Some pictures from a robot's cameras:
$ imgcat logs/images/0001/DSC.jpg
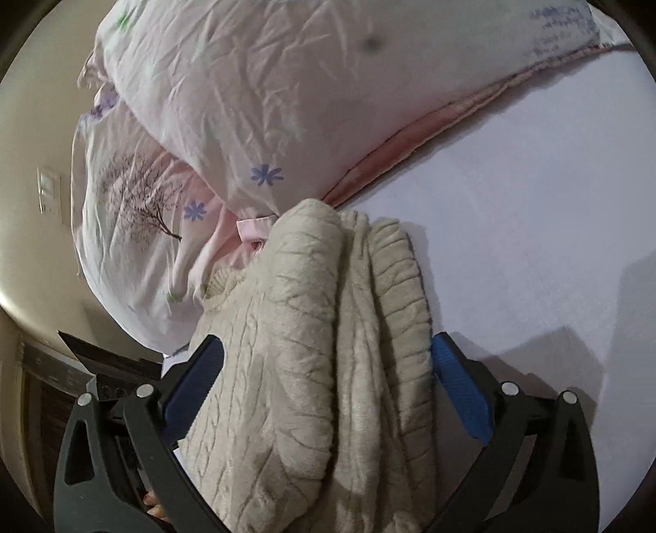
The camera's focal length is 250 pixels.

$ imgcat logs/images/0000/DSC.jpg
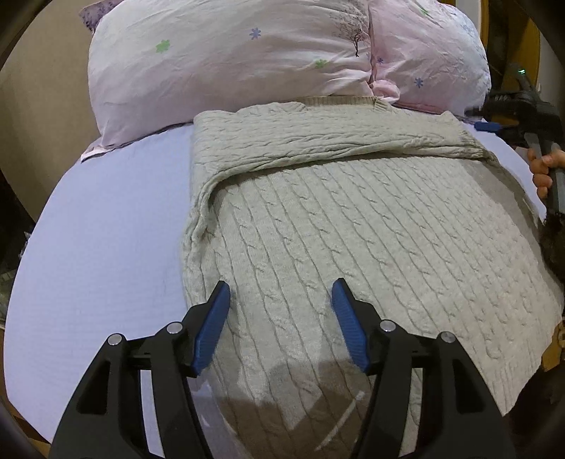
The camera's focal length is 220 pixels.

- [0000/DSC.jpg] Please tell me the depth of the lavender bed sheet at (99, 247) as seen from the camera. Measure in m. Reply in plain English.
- From where the picture was taken, the lavender bed sheet at (99, 247) is about 0.149 m away.
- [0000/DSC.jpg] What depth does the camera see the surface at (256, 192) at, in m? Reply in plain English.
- The estimated depth of the surface at (256, 192) from the camera is 0.176 m.
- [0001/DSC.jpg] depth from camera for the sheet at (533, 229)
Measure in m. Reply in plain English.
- The sheet at (533, 229) has a depth from the camera of 0.089 m.
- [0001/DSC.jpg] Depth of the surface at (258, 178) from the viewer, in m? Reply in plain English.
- Relative to the camera, the surface at (258, 178) sits at a depth of 0.180 m.
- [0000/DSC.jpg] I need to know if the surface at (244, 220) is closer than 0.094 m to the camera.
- no
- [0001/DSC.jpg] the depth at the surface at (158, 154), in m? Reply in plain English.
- In camera coordinates, the surface at (158, 154) has a depth of 0.208 m.
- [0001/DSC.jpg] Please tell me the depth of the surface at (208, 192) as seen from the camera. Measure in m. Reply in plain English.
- The distance between the lens and the surface at (208, 192) is 0.248 m.
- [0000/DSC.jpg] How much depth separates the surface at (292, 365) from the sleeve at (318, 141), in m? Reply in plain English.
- Compared with the surface at (292, 365), the sleeve at (318, 141) is farther from the lens by 0.110 m.
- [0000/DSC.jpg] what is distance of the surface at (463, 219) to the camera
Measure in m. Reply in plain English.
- Relative to the camera, the surface at (463, 219) sits at a depth of 0.154 m.
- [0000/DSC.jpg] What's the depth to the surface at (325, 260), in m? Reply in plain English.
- The camera sees the surface at (325, 260) at a depth of 0.135 m.
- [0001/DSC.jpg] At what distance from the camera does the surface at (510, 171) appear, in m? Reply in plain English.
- The distance between the lens and the surface at (510, 171) is 0.107 m.
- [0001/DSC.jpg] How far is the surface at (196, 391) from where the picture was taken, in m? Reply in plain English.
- The surface at (196, 391) lies at roughly 0.080 m from the camera.
